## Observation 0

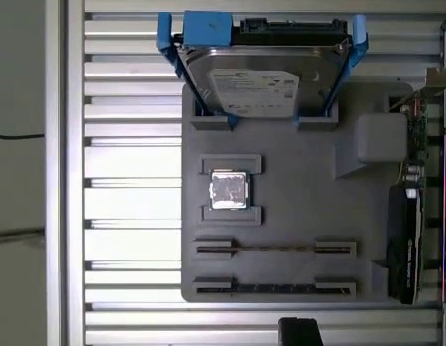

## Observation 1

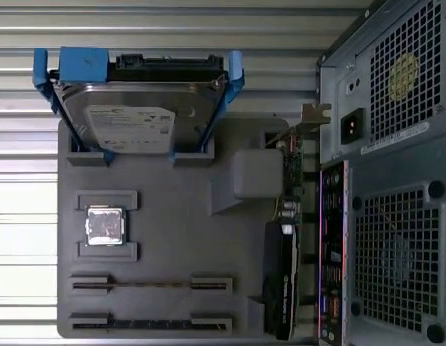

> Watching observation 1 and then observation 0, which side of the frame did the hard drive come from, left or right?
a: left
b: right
a
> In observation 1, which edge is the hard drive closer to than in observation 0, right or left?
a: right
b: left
b
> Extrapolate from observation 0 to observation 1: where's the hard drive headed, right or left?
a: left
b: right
a
